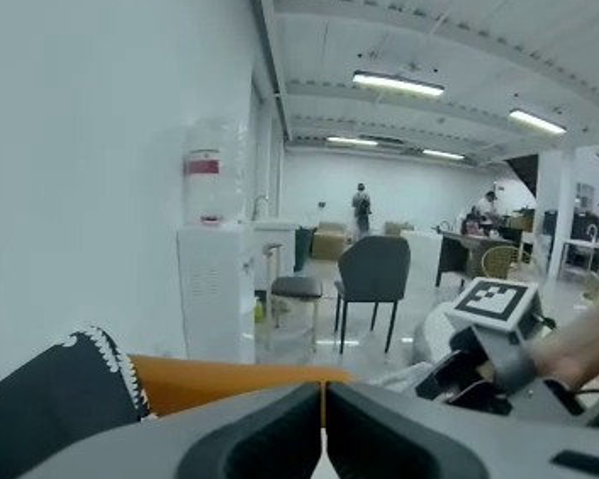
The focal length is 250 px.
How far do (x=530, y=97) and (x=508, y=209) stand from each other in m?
2.75

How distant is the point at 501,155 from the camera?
4.63m

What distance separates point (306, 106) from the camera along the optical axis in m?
4.46

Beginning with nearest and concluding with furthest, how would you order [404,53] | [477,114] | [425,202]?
[404,53] < [477,114] < [425,202]

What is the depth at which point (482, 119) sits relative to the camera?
3.76m

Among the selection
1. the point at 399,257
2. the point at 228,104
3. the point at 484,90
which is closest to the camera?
the point at 399,257

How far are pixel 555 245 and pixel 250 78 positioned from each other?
585.8 cm

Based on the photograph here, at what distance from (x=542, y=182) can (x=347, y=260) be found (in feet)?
19.45

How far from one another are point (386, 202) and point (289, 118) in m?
2.55

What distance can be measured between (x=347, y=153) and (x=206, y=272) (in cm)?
446.3

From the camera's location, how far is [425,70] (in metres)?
2.88

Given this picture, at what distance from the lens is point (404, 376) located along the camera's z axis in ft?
3.22

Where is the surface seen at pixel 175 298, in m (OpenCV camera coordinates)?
(-0.551, 0.254, 1.065)

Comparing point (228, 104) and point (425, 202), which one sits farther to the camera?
point (425, 202)

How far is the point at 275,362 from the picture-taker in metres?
1.49

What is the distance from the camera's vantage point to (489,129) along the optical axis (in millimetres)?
4136

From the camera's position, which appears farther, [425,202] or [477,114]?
[425,202]

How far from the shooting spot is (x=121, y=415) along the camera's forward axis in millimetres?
474

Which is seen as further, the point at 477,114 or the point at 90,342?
the point at 477,114

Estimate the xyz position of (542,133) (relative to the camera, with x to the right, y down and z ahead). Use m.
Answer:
(4.771, -2.210, 3.682)

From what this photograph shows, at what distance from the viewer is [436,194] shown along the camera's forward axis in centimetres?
489.1

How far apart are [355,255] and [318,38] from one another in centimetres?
267.8

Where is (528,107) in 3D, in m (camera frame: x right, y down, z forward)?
(3.676, -2.224, 3.032)
